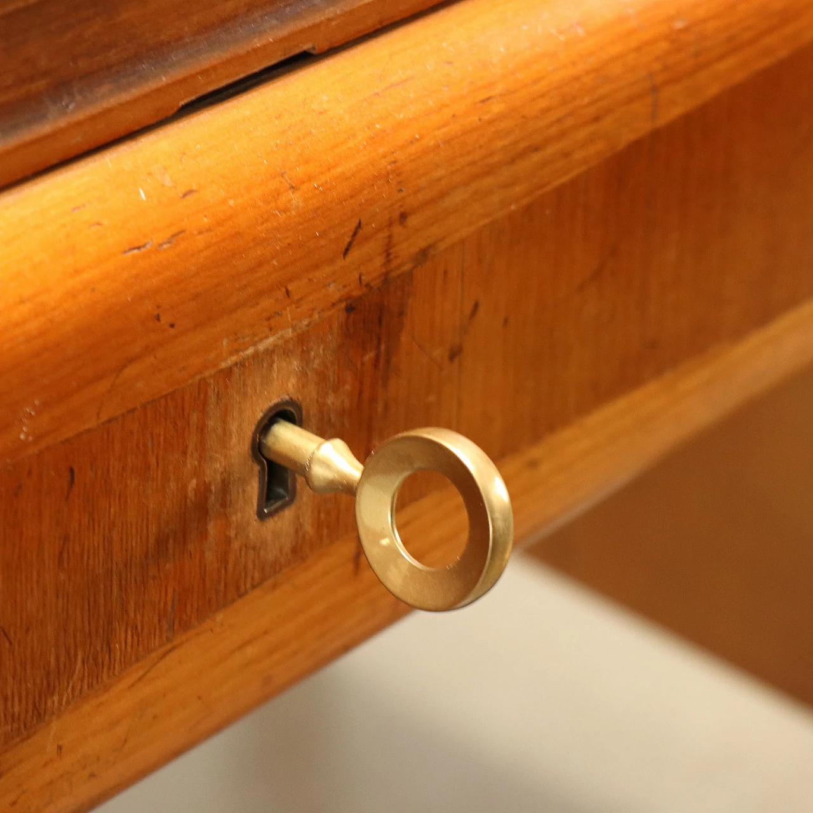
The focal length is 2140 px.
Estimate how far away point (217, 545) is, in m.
0.343
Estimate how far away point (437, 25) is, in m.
0.358
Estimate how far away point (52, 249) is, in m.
0.299
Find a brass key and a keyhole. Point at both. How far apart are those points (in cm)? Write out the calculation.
Brass key: at (381, 505), depth: about 32.2 cm
Keyhole: at (270, 470), depth: about 34.8 cm
Gap across the image: about 1.9 cm
Depth gap = 34.8 - 32.2 = 2.6 cm
Total distance = sqrt(gap across the image^2 + depth gap^2) = sqrt(1.9^2 + 2.6^2) = 3.2 cm
